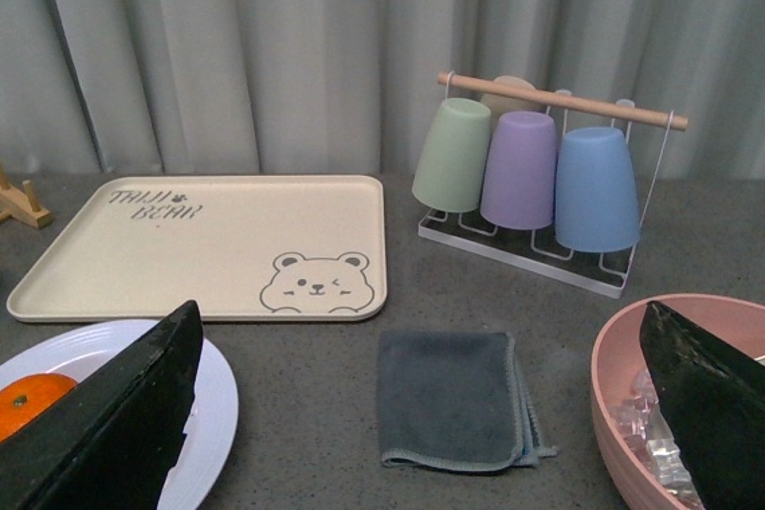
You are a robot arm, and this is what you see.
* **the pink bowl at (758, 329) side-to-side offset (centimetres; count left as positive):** -28.1
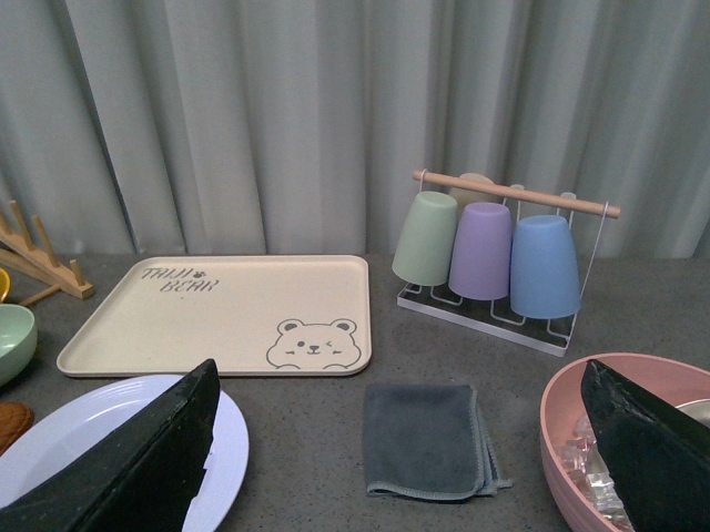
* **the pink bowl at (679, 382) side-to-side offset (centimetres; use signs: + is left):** -28.1
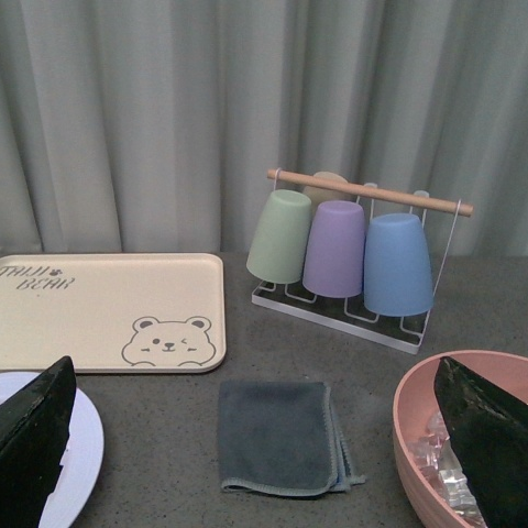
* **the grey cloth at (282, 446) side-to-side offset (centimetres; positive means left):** -6.0
